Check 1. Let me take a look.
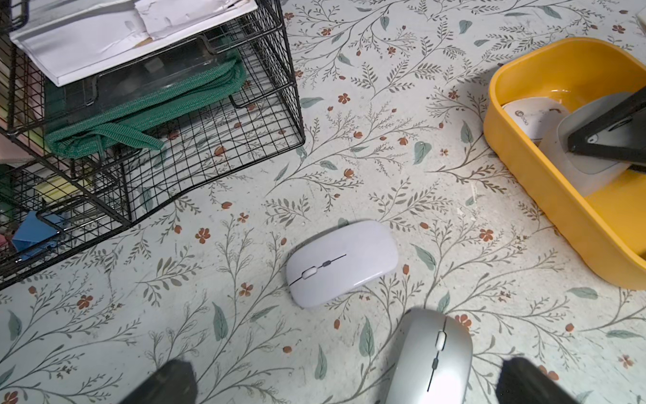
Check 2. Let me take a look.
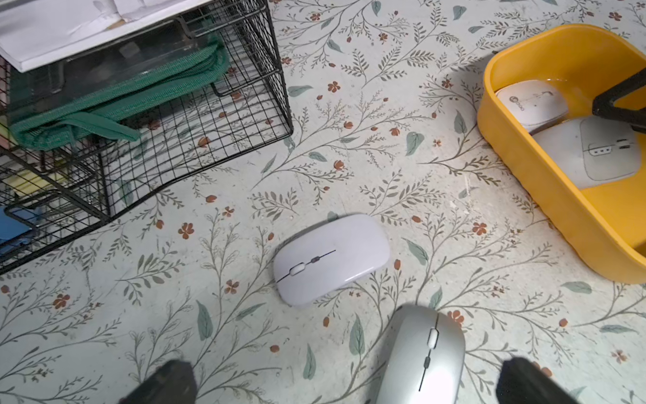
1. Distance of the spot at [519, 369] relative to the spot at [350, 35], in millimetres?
Close to 445 millimeters.
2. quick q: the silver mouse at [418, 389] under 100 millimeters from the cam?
no
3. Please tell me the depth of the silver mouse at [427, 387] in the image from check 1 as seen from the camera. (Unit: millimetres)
The camera is 254 millimeters from the silver mouse at [427, 387] in the image from check 1.
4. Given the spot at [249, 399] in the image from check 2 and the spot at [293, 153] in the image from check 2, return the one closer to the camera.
The spot at [249, 399] in the image from check 2, it seems.
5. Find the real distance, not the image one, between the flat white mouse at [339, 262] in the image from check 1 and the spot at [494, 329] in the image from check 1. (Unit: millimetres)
~149 millimeters
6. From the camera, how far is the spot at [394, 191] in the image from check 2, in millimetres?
Depth: 341 millimeters.
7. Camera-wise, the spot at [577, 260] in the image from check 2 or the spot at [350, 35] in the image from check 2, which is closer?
That's the spot at [577, 260] in the image from check 2.
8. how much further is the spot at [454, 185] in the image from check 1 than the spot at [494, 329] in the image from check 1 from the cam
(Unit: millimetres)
65 millimeters farther.
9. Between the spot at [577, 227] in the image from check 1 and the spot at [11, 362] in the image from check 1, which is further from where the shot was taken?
The spot at [11, 362] in the image from check 1 is the farther one.
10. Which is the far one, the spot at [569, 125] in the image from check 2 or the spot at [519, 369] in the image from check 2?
That would be the spot at [569, 125] in the image from check 2.
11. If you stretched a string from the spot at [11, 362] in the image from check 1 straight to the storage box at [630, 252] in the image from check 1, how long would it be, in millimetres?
Roughly 549 millimeters in a straight line.
